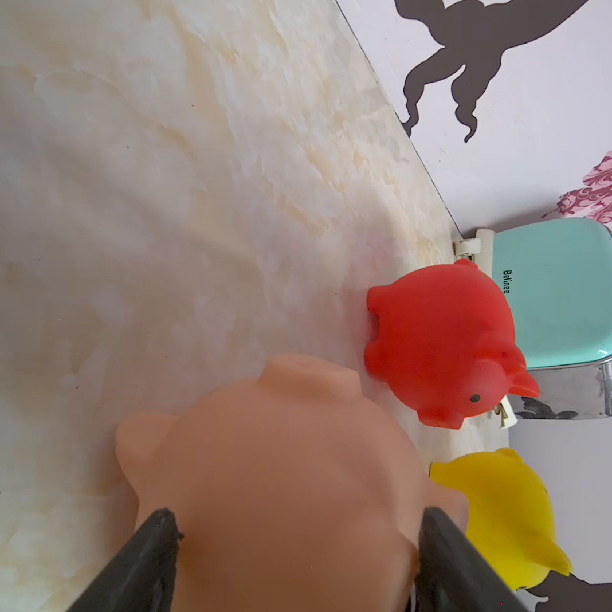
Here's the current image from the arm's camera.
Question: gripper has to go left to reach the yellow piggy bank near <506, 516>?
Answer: No.

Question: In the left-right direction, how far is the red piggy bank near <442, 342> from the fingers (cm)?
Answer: That's 10.3 centimetres right.

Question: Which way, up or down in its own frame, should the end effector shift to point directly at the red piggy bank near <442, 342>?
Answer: It's down.

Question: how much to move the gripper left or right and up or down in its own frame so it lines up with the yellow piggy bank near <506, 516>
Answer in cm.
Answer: Shift 18.8 centimetres right and 21.5 centimetres down.

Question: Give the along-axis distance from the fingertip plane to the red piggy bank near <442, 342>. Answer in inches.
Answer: Roughly 6.6 inches ahead of the tips.

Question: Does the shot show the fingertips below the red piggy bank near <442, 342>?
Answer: Yes.

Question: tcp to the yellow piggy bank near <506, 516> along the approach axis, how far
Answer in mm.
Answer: Close to 167 millimetres.

